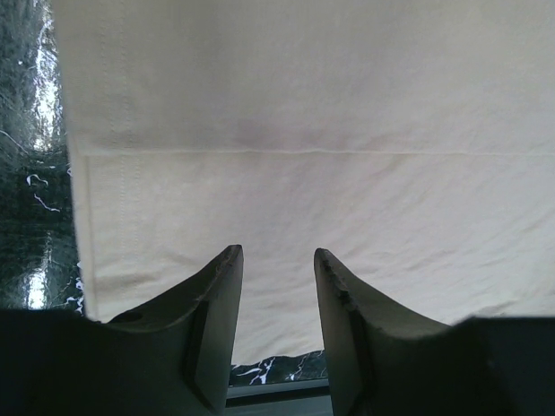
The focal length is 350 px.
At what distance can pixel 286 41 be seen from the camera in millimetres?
156

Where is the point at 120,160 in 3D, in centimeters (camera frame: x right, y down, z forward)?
(-7.5, -2.3, 16.8)

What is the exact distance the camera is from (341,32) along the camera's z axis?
0.524 feet

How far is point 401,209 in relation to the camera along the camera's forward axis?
247 millimetres

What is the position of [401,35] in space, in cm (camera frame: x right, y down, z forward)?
(6.0, -8.4, 16.8)

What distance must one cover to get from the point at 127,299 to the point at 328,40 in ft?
0.632

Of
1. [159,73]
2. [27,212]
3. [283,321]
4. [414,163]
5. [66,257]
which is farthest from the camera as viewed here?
[283,321]

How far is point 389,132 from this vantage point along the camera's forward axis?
7.97 inches

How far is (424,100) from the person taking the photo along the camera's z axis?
19.5 centimetres

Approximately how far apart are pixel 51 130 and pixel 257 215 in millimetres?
112

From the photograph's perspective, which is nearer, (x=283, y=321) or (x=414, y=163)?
(x=414, y=163)

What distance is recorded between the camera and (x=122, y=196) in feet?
0.589

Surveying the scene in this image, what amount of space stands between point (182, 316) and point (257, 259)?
163 millimetres

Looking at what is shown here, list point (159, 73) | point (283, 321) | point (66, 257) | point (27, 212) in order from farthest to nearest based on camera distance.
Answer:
point (283, 321)
point (66, 257)
point (27, 212)
point (159, 73)

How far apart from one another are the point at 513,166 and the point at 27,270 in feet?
1.062

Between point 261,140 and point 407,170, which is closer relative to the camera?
point 261,140

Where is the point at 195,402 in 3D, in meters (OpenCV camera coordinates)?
(-0.017, 0.041, 0.073)

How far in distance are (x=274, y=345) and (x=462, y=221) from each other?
19.3 centimetres

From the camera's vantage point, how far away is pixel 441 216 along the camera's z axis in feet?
0.873

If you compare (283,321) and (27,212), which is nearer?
(27,212)

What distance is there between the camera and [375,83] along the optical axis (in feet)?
0.593

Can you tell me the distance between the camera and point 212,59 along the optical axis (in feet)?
0.498

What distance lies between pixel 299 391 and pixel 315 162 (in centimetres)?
30.5
